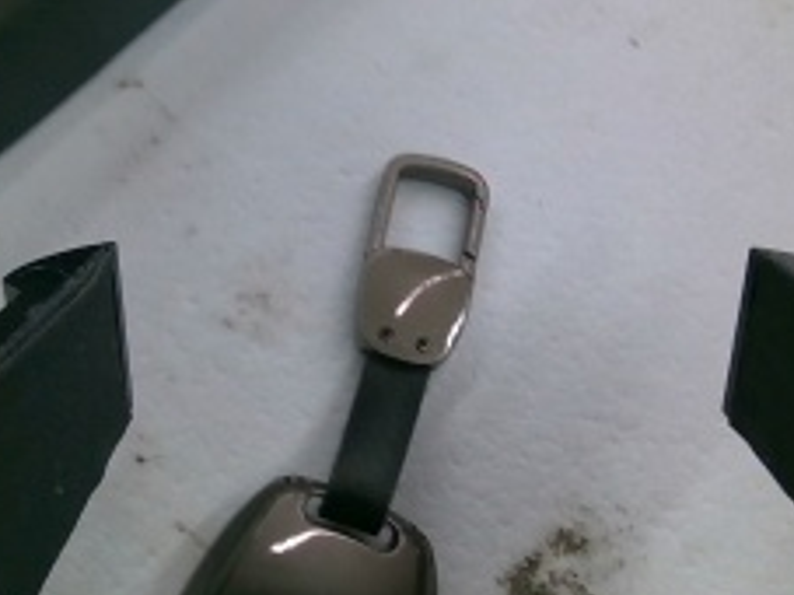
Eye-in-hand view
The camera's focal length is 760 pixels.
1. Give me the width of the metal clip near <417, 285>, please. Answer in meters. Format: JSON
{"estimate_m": 0.021}
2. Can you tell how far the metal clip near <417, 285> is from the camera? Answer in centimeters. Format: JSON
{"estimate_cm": 13.9}
